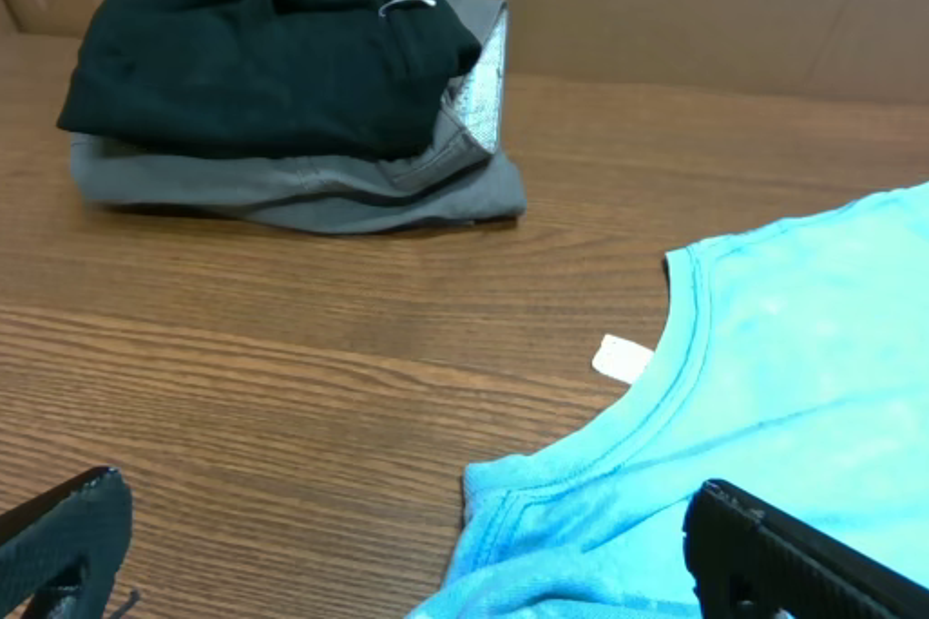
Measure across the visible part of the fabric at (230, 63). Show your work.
Physical size: about 21.6 cm
Edge pixels: (78, 63), (473, 63)
Apparent size = 473 - 78 = 395 px
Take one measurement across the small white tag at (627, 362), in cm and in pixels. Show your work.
Physical size: about 2.2 cm
Edge pixels: (599, 348), (643, 370)
Apparent size = sqrt((643 - 599)^2 + (370 - 348)^2) = 49 px
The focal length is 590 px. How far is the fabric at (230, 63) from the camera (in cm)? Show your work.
Depth = focal length * physical size / apparent size = 590 * 21.6 / 395 = 32.3 cm
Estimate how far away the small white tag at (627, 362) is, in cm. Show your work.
Depth = focal length * physical size / apparent size = 590 * 2.2 / 49 = 26.5 cm
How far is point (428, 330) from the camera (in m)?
0.29
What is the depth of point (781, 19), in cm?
47.9
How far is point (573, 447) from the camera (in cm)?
24.2
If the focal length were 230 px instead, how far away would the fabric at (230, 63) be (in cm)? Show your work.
Depth = focal length * physical size / apparent size = 230 * 21.6 / 395 = 12.6 cm
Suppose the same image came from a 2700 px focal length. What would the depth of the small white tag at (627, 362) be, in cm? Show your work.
Depth = focal length * physical size / apparent size = 2700 * 2.2 / 49 = 121.2 cm
